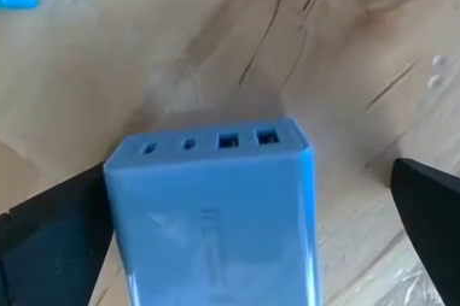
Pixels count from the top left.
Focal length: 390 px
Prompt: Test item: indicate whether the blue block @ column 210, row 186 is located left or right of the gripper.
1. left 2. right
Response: 1

